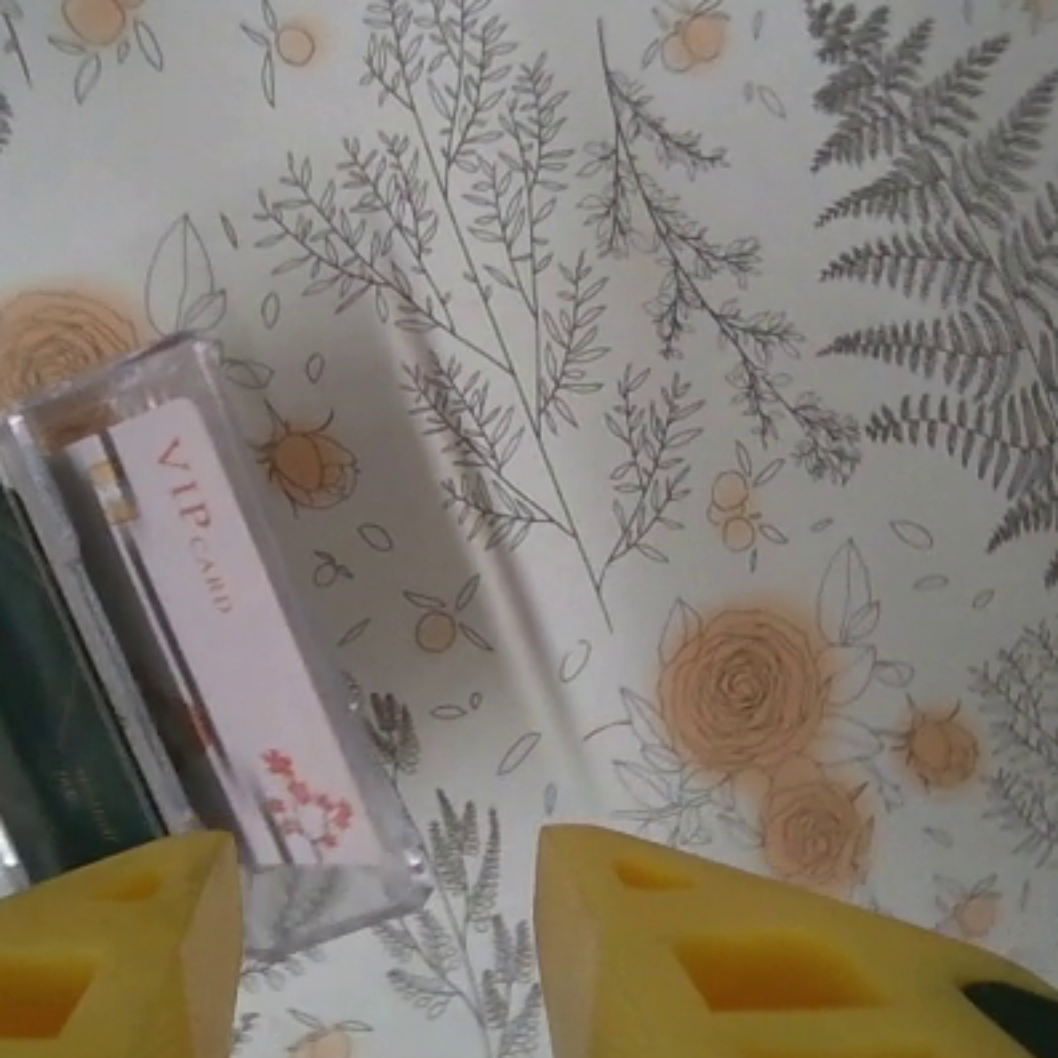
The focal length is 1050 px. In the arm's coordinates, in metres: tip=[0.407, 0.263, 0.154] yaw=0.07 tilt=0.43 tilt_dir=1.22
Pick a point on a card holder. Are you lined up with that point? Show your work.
Card holder: at (131, 686)
Where the gripper would land: (294, 678)
Offset right in the picture ≈ -0.026 m
Offset up in the picture ≈ -0.002 m
Picture right, in the arm's axes = (cos(yaw), sin(yaw)) = (cos(0.07), sin(0.07)) = (0.998, 0.070)
Picture up, in the arm's axes = (-sin(yaw), cos(yaw)) = (-0.070, 0.998)
Move = offset right · picture right + offset up · picture up = -0.026 · (0.998, 0.070) + (-0.002) · (-0.070, 0.998) = (-0.026, -0.004) m
New position = tip + move = (0.407, 0.263) + (-0.026, -0.004) = (0.381, 0.259) m
Distance to move = √((-0.026)² + (-0.004)²) = 0.026 m
Lined up (within 0.02 m)? 0.026 ≥ 0.02, so no
